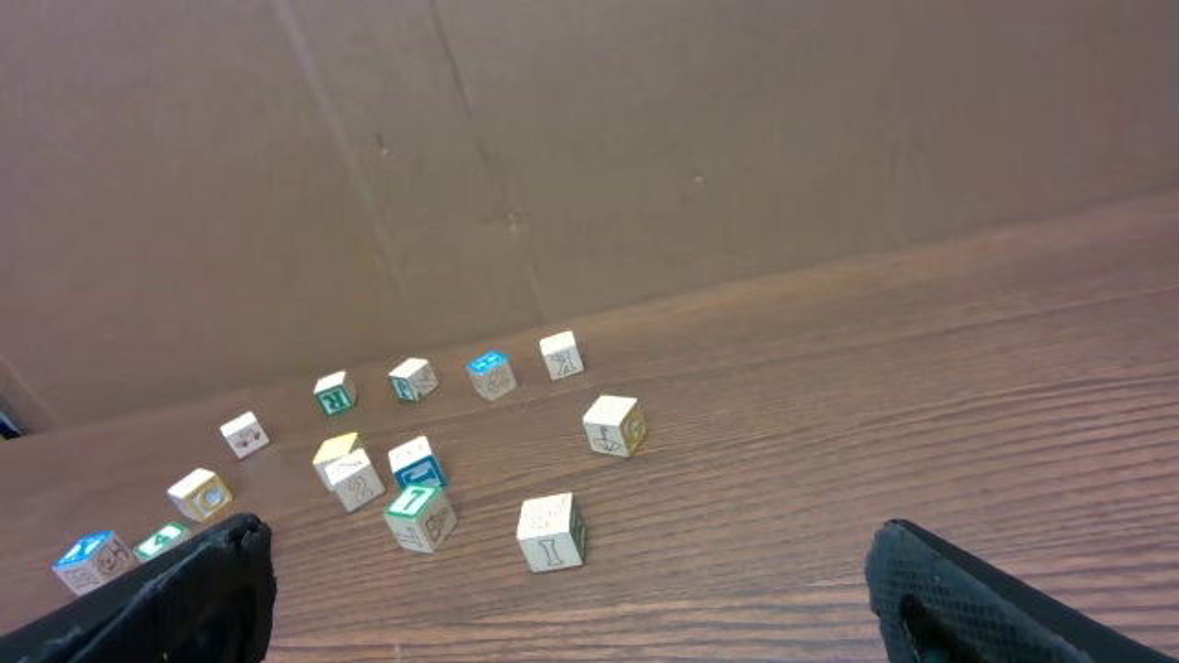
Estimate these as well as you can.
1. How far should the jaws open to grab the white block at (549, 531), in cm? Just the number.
3.8
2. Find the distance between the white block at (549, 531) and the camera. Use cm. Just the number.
32.6
